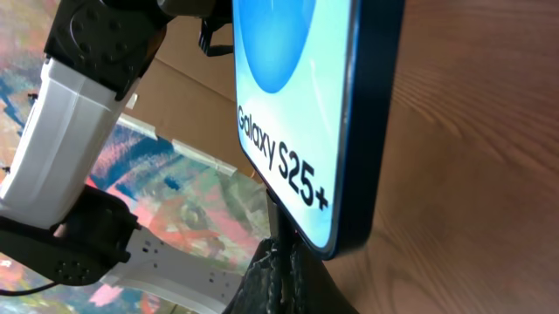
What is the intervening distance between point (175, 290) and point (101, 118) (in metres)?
0.25

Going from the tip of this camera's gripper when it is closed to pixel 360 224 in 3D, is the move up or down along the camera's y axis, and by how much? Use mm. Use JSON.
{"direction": "up", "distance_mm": 23}

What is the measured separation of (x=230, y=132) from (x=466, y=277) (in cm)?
74.3

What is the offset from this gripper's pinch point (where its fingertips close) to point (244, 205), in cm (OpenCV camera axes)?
(-12.3, 15.2, 97.4)

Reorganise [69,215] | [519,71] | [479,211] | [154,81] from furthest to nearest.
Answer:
[154,81] → [519,71] → [479,211] → [69,215]

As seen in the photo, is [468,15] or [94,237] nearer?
[94,237]

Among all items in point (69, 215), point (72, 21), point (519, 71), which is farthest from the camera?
point (519, 71)

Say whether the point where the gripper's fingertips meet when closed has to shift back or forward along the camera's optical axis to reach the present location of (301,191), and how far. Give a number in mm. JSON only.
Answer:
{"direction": "back", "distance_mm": 36}

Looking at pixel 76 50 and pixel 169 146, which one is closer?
pixel 76 50

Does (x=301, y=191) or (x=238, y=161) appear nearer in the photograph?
(x=301, y=191)

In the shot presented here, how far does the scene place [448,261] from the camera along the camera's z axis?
14.07 inches

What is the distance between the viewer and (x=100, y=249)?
31.5cm

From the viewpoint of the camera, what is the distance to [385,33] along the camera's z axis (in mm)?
40

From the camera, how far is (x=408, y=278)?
39.3cm

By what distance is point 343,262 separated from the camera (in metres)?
0.51

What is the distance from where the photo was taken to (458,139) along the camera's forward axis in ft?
1.38

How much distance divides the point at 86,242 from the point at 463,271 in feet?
1.43

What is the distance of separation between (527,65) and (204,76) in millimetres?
739

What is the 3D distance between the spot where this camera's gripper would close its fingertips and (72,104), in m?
0.21

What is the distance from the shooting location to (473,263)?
0.33 m

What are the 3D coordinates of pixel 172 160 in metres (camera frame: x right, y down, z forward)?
(-0.354, 0.017, 0.960)

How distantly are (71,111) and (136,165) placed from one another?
79.3cm

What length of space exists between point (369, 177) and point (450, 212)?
41.0 centimetres

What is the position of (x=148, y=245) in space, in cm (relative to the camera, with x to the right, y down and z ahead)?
(-16.4, 11.4, 35.9)

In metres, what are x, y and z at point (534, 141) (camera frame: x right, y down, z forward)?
(0.307, -0.017, 0.333)

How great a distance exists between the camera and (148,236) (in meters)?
0.36

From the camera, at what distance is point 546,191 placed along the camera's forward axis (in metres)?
0.30
